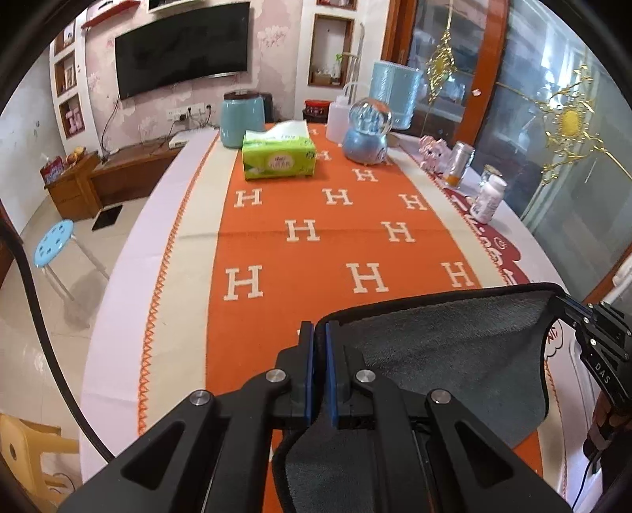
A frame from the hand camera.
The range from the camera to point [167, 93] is 129 centimeters.
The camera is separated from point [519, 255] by 38 centimeters.
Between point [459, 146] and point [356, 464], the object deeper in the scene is point [459, 146].
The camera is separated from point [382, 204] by 41 centimeters.
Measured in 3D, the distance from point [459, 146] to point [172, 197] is 62 centimeters.
